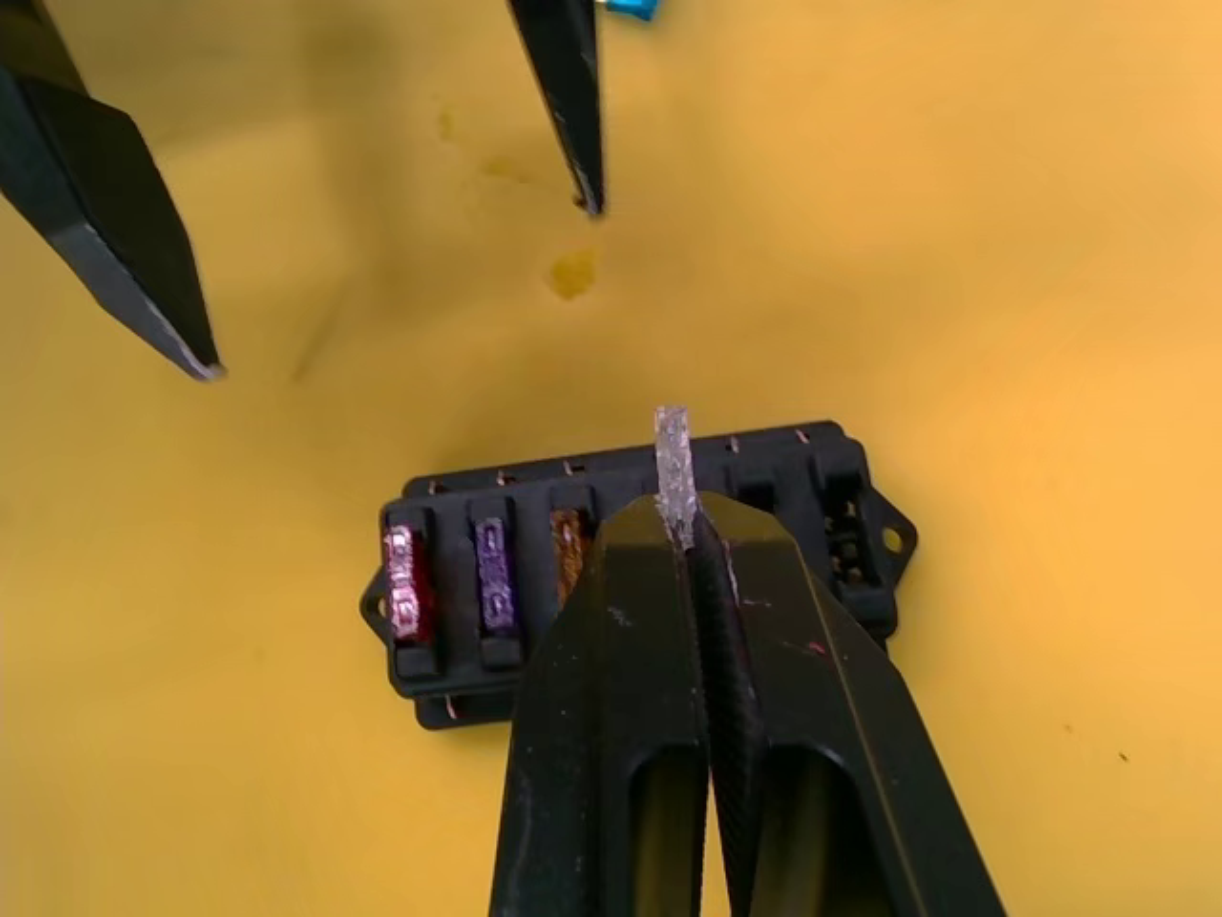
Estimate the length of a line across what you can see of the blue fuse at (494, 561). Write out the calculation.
Physical size ≈ 2.0 cm
Opposite edges: (491, 518), (500, 634)
Apparent size = √((500 − 491)² + (634 − 518)²) = 116 px
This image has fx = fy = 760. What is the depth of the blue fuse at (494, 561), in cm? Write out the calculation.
Distance from the camera = focal length × physical size / apparent size = 760 × 2.0 / 116 = 13.1 cm
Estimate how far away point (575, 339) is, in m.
0.169
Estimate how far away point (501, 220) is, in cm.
17.7
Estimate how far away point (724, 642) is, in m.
0.068
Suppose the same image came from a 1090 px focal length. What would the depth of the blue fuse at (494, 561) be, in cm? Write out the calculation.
Distance from the camera = focal length × physical size / apparent size = 1090 × 2.0 / 116 = 18.8 cm
